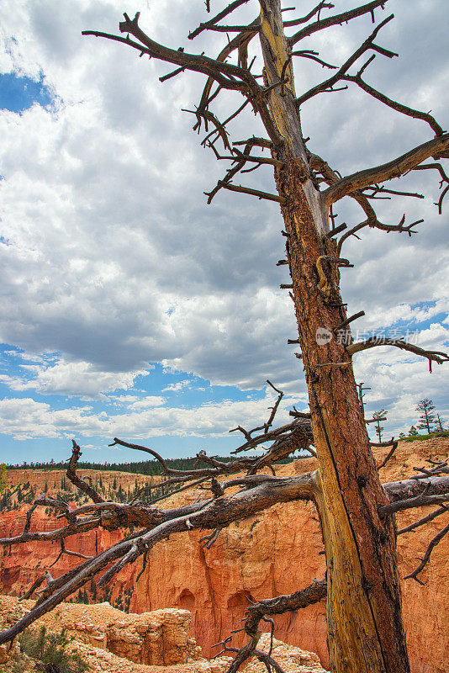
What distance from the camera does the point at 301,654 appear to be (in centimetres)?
1553

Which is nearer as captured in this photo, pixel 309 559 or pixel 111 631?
pixel 111 631

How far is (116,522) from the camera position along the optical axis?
7.82ft

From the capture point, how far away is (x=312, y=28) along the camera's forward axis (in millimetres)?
3115

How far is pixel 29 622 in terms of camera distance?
1.88 metres

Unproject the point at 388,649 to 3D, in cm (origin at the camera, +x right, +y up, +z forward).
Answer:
(90, -173, 193)

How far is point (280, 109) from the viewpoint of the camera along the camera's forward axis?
289 centimetres

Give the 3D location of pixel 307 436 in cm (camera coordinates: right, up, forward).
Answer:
(75, -90, 316)

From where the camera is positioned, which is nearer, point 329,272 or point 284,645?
point 329,272

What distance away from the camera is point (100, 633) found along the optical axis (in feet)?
44.7

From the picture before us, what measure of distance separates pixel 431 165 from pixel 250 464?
304 cm

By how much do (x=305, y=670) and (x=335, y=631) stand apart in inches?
597

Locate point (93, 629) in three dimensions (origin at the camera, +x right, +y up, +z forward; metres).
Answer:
(-5.08, -11.38, 13.60)

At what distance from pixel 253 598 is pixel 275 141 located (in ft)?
81.7

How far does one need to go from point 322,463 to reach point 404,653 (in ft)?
3.55

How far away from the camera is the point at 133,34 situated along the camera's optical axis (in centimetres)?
235

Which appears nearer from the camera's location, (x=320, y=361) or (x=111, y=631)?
(x=320, y=361)

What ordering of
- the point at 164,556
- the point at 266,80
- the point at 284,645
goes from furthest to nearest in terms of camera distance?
the point at 164,556 > the point at 284,645 > the point at 266,80

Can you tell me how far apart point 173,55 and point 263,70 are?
1.07 m

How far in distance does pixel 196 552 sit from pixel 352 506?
933 inches

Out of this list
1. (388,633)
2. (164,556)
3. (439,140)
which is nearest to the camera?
(388,633)

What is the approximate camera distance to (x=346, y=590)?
204 centimetres

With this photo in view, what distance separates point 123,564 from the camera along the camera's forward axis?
1903 millimetres
